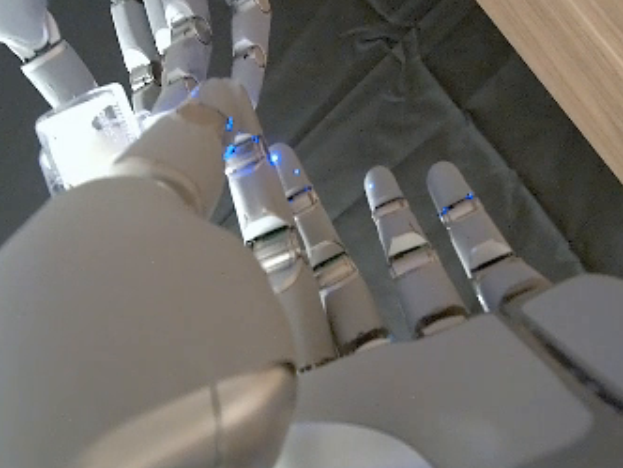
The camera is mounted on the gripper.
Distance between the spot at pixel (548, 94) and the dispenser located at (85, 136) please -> ~18.8 in
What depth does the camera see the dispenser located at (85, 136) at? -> ~6.5 in
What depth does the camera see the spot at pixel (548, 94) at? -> ~18.5 in
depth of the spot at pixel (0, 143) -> ~28.4 in
